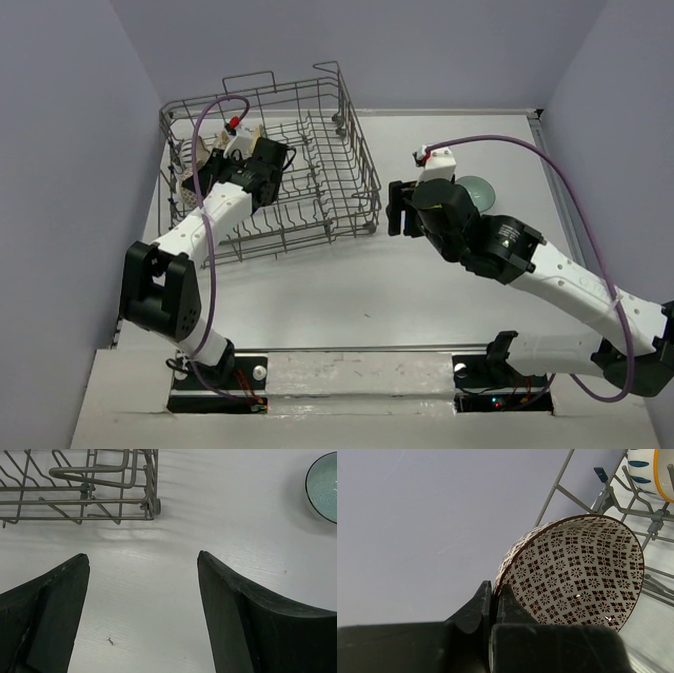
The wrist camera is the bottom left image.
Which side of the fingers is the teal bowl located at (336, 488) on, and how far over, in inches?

Roughly 11in to the right for the teal bowl located at (336, 488).

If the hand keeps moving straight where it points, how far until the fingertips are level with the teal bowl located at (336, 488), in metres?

It's 0.22m.

